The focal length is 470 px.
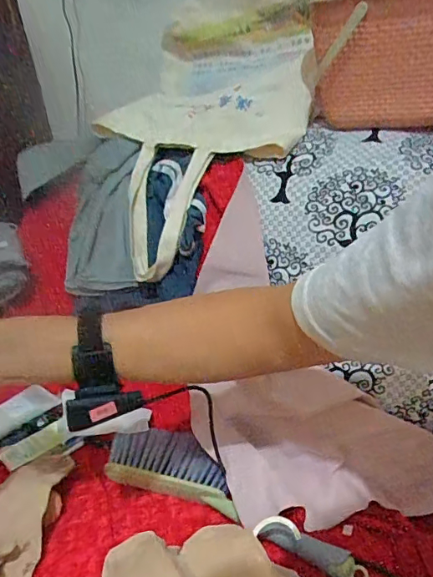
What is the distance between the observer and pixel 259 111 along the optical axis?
0.72m

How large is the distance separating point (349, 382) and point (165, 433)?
0.941 feet

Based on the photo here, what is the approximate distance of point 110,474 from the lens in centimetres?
64.4

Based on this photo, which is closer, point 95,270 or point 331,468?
point 331,468

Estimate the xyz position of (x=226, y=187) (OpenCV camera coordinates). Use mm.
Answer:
(17, -145, 696)

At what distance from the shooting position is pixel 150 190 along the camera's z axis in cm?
74.9

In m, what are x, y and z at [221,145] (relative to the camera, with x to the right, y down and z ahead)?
(0.009, -0.210, 0.715)

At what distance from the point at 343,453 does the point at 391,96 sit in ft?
1.56

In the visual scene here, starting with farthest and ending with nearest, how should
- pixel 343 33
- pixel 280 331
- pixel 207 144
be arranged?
pixel 207 144 > pixel 343 33 > pixel 280 331

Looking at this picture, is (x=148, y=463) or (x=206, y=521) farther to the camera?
(x=148, y=463)

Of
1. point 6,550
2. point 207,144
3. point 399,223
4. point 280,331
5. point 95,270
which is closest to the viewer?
point 399,223

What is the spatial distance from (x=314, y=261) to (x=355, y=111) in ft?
0.72

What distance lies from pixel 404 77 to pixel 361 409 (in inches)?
16.91

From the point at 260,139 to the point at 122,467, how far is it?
1.673 ft

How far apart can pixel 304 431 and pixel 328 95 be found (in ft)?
1.52

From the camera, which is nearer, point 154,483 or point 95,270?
point 154,483

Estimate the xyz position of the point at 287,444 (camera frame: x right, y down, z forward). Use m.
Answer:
(0.094, 0.208, 0.597)

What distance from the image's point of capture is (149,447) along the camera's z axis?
0.68 meters

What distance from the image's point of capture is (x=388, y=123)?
651 mm

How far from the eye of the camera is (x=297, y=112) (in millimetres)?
705

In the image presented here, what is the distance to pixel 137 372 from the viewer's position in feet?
1.44

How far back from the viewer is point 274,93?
0.71 m

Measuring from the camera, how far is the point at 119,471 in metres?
0.64
